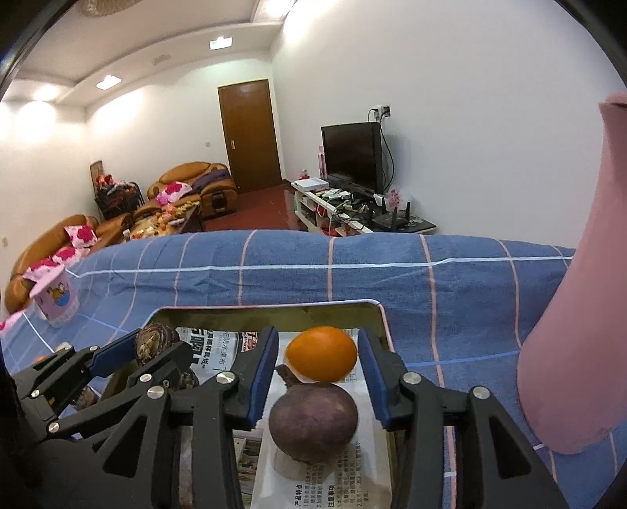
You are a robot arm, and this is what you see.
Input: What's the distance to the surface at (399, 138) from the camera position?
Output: 1.23 metres
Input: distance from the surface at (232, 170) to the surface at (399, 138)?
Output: 3.42 metres
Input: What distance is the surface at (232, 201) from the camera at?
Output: 3.07 metres
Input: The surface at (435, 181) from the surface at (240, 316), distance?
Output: 1.23 metres
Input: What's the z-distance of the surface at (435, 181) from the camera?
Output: 1.08 metres
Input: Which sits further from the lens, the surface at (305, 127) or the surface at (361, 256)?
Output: the surface at (305, 127)
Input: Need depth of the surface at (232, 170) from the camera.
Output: 3.83 metres
